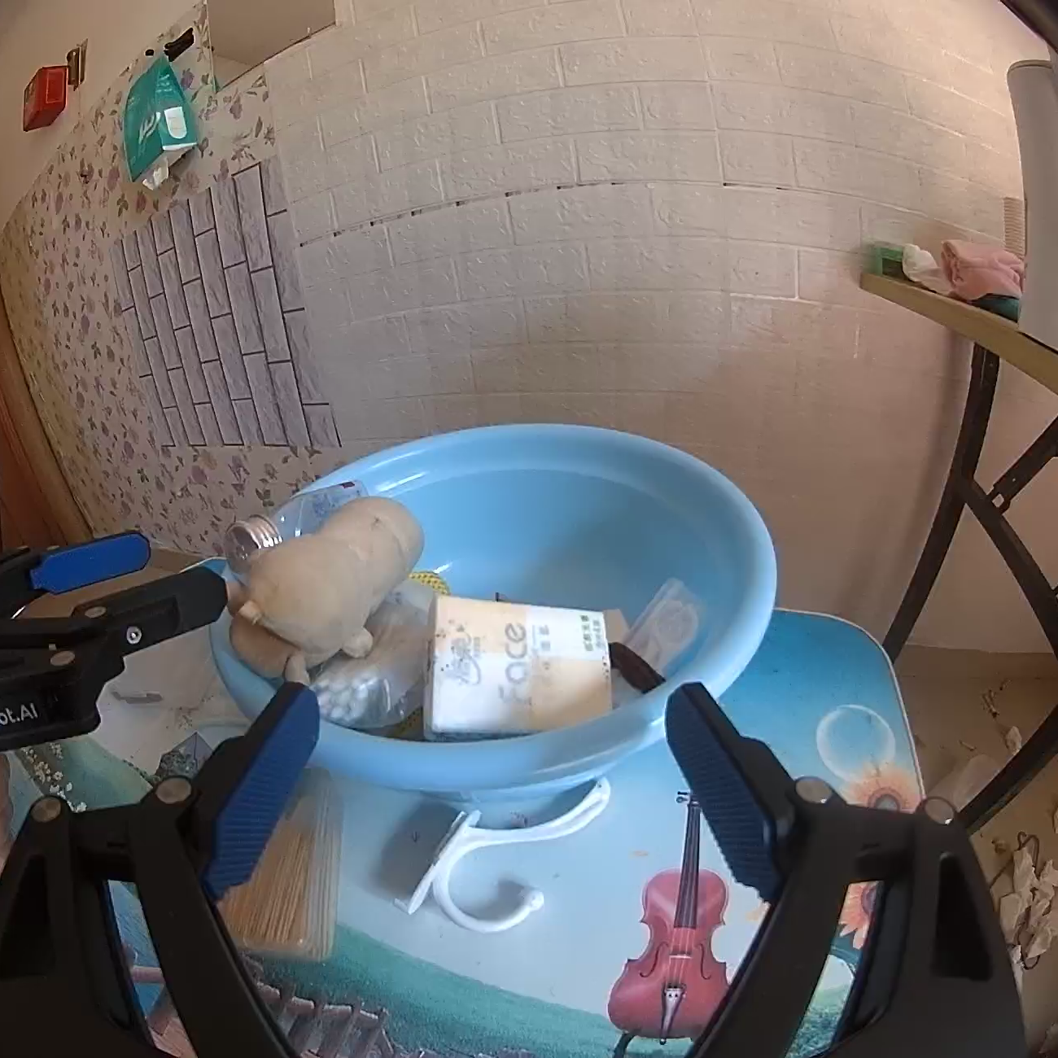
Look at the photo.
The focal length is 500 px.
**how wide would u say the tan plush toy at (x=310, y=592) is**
Roughly 4.7 cm.

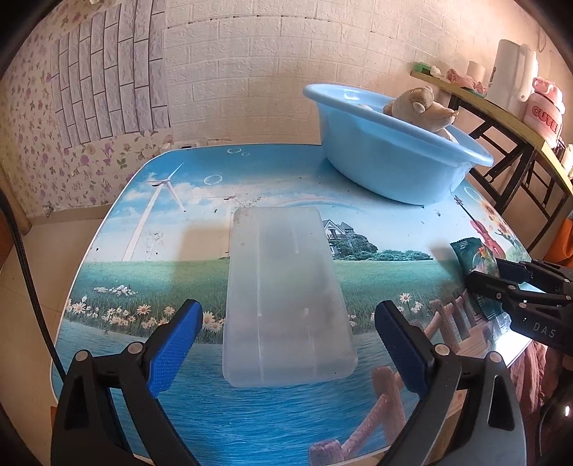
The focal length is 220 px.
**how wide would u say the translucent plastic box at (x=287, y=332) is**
Roughly 7.5 cm.

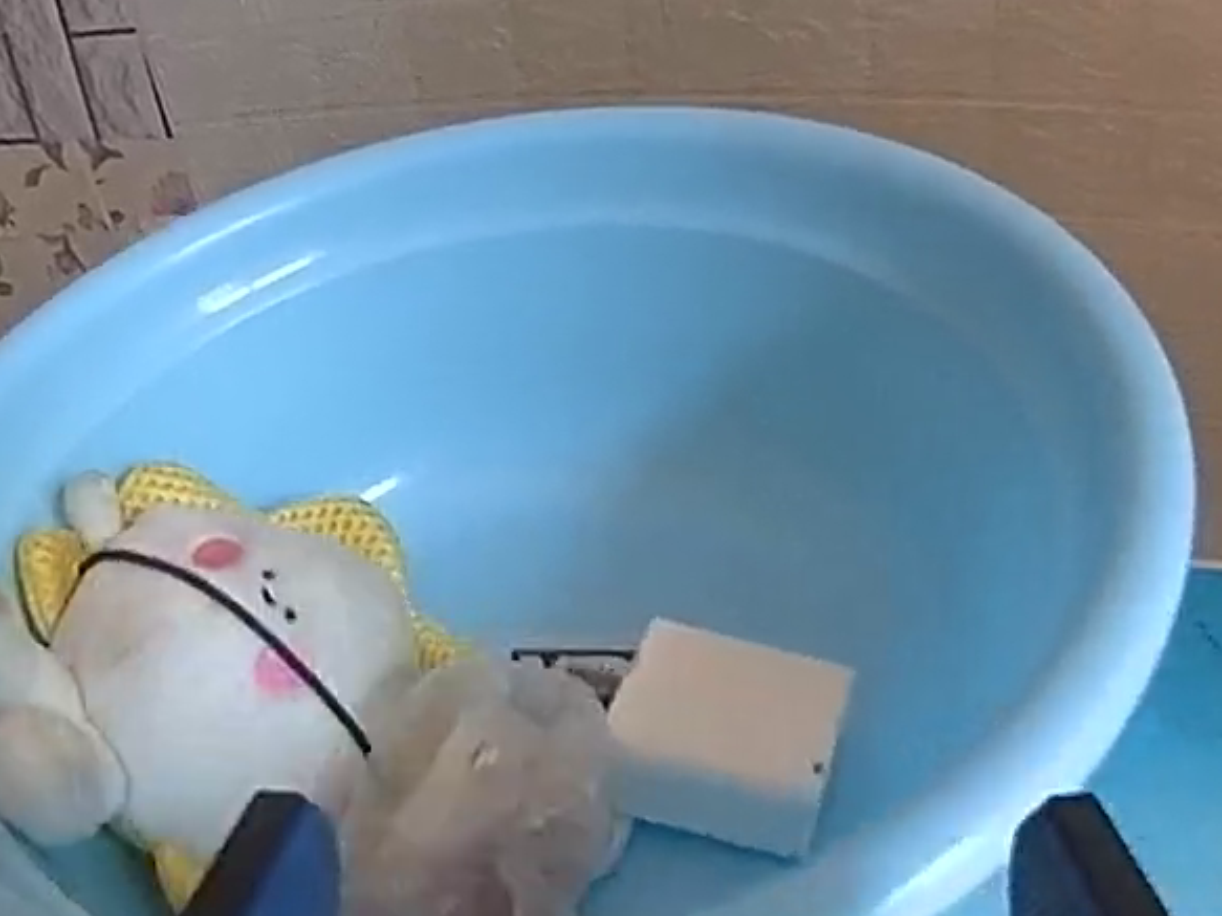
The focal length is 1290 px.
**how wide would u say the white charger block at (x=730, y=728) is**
Roughly 4.3 cm.

